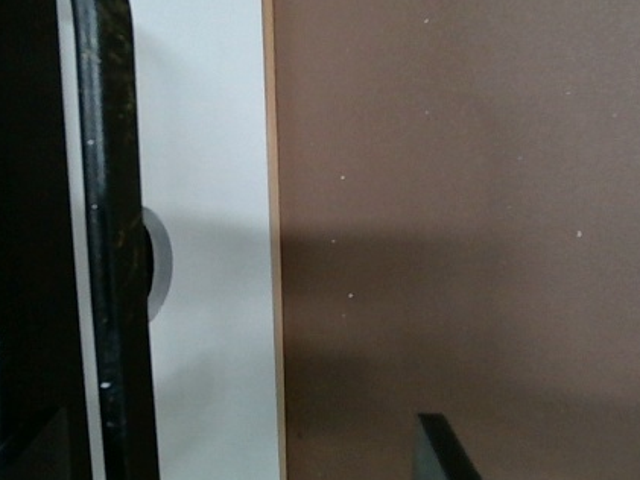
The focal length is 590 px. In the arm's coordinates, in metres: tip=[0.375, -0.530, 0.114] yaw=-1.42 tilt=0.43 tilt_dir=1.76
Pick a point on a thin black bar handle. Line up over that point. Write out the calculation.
Thin black bar handle: pixel (110, 233)
Where the gripper would land: (364, 332)
Gap right in the image ≈ -0.007 m
Gap up in the image ≈ 0.065 m
Image right, in the arm's axes = (cos(yaw), sin(yaw)) = (cos(-1.42), sin(-1.42)) = (0.150, -0.989)
Image up, in the arm's axes = (-sin(yaw), cos(yaw)) = (0.989, 0.150)
Move = gap right × image right + gap up × image up = -0.007 × (0.150, -0.989) + 0.065 × (0.989, 0.150) = (0.063, 0.017) m
Goal = tip + move = (0.375, -0.530) + (0.063, 0.017) = (0.438, -0.513) m
Distance to move = √(0.063² + 0.017²) = 0.065 m
Lined up already (within 0.02 m)? 0.065 ≥ 0.02, so no
